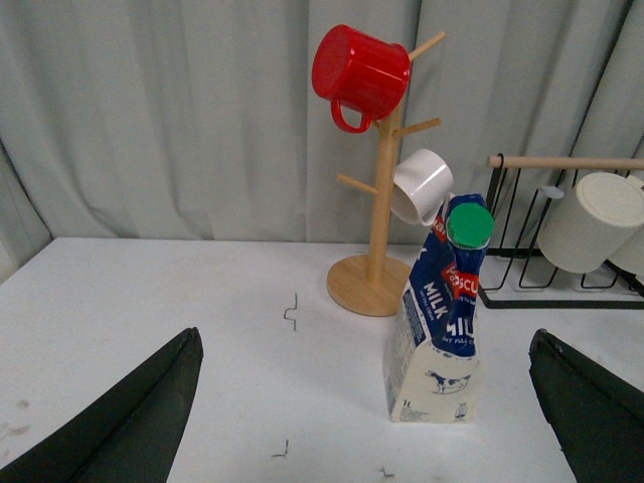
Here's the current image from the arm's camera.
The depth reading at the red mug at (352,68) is 34.5 cm.
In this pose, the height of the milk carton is 21.1 cm.
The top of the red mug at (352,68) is 30.4 cm above the work surface.
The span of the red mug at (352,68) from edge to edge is 8.8 cm.
